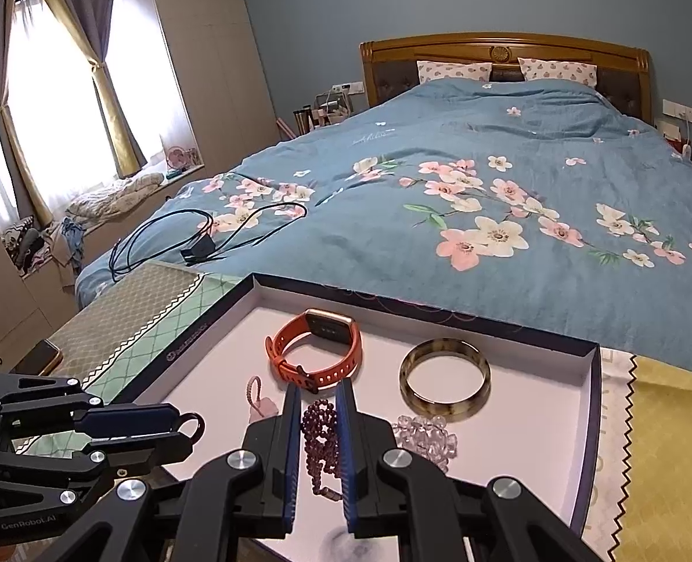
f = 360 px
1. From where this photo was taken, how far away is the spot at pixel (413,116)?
Roughly 55.2 in.
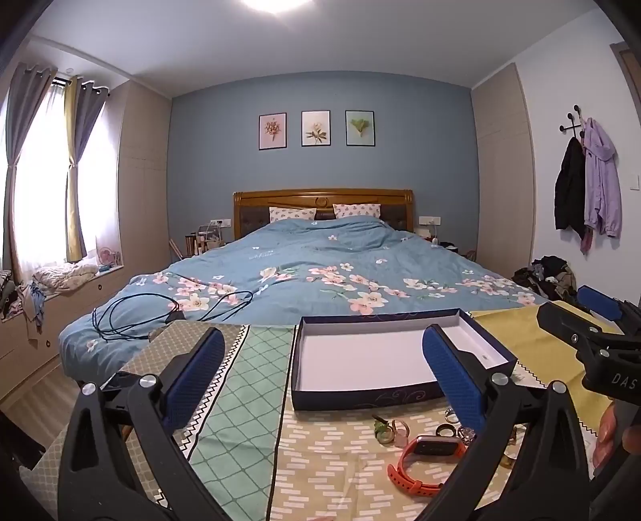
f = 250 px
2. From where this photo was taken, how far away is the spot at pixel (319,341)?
Roughly 15.2 in.
